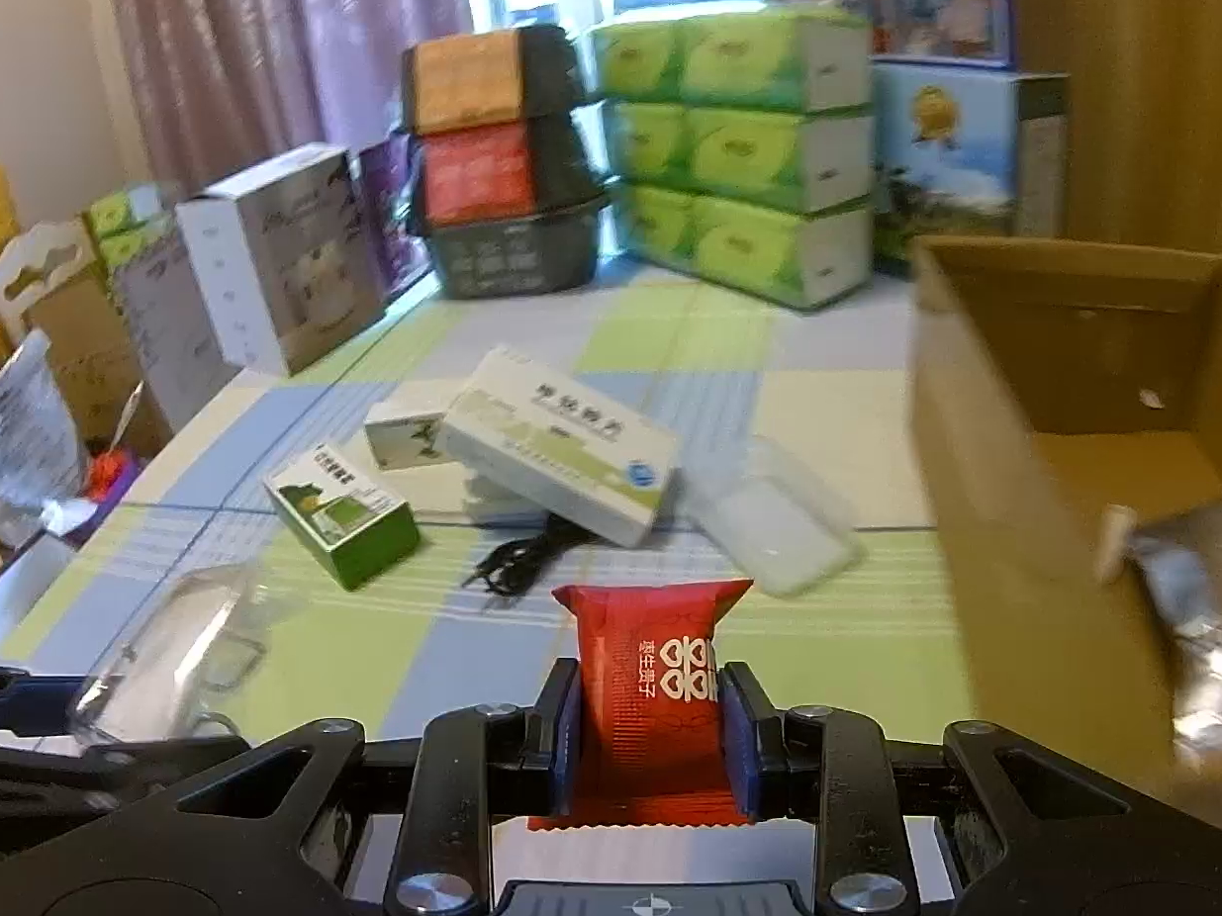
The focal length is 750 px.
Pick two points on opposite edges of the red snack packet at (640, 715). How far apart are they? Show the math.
Actual span ≈ 4.6 cm
Opposite edges: (639, 823), (643, 587)
Span in the image = √((643 - 639)² + (823 - 587)²) = 236 px
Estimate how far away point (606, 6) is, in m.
1.456
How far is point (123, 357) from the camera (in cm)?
102.9
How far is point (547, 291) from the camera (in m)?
0.691
